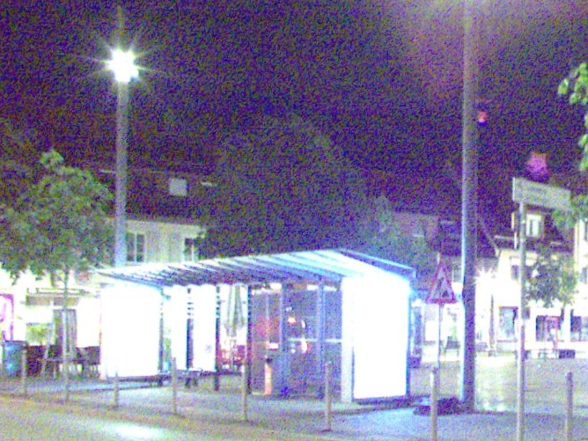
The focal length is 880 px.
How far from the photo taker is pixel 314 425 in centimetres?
1277

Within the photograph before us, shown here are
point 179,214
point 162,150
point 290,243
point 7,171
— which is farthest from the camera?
point 162,150

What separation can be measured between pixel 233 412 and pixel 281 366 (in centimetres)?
217

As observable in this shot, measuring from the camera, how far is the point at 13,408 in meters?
18.1

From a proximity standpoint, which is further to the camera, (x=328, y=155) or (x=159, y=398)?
(x=328, y=155)

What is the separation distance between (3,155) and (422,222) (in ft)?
85.4

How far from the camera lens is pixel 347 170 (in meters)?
35.9

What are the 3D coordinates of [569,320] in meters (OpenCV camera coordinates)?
(17.59, 6.15, 54.33)

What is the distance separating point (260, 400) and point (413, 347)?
3834 millimetres

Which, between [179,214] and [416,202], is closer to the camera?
[179,214]

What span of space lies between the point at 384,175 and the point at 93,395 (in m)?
36.1

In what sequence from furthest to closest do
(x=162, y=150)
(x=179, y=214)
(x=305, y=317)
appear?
(x=162, y=150), (x=179, y=214), (x=305, y=317)

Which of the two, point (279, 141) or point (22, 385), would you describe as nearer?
point (22, 385)

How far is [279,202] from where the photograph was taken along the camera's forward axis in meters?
33.1

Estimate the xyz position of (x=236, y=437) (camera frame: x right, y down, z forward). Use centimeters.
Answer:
(-77, 293, 1239)

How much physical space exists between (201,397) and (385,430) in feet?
25.4

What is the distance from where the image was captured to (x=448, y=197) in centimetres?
5511

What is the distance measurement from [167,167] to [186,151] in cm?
323

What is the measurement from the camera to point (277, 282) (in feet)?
59.3

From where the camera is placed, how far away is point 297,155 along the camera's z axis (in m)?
36.2

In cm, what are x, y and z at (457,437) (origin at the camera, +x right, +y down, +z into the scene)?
(205, 266, 1085)

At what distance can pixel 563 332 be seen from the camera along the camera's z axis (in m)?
58.2

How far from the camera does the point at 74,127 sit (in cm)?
4604
